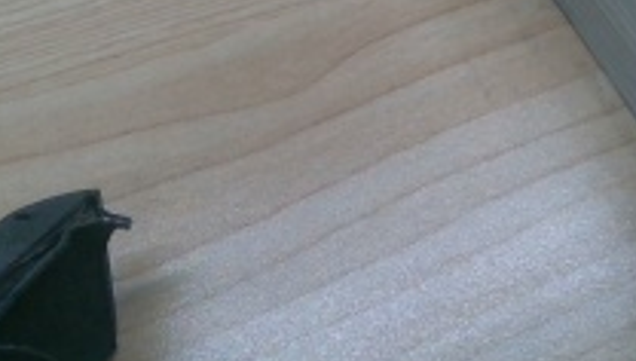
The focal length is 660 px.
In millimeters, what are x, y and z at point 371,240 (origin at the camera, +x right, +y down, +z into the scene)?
(9, 9, 105)

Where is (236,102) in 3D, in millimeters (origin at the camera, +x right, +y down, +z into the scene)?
(-14, -14, 118)

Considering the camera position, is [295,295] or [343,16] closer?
[295,295]

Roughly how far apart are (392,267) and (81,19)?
0.250 feet

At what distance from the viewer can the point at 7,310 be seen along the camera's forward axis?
0.066 metres

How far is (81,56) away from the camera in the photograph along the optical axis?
124 millimetres

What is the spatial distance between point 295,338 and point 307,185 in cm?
2.5

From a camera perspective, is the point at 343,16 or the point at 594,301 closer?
the point at 594,301

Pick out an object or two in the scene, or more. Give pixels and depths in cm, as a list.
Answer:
- wooden table (151, 10): 12.8 cm

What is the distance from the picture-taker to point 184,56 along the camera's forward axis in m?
0.123

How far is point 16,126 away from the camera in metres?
0.118

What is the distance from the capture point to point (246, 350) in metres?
0.099

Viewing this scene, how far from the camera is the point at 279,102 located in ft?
0.385

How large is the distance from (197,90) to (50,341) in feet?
0.188

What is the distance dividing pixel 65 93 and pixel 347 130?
0.168 feet

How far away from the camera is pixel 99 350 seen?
0.297 feet

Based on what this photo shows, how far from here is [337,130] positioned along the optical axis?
0.375 feet
